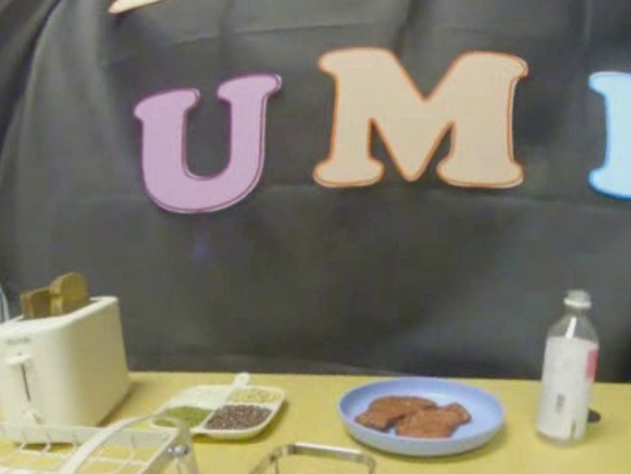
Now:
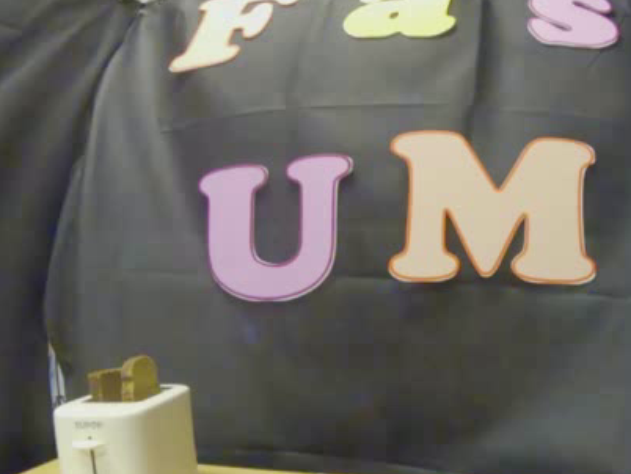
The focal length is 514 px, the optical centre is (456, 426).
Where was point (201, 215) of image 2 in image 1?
[136, 138]
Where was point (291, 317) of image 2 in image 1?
[221, 228]
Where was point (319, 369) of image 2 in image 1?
[247, 276]
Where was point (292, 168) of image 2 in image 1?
[223, 89]
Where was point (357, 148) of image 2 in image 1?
[286, 67]
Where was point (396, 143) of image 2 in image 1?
[324, 60]
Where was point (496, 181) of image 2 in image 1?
[424, 92]
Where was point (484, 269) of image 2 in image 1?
[408, 173]
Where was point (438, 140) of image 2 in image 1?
[367, 55]
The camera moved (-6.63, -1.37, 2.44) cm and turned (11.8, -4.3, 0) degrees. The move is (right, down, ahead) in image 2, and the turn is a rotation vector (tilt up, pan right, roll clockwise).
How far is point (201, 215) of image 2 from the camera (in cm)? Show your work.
In image 1: (136, 138)
Lens distortion: too large to triangulate
Estimated depth ≈ 79.5 cm
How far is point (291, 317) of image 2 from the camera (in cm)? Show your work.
In image 1: (221, 228)
Lens distortion: too large to triangulate
Estimated depth ≈ 84.1 cm
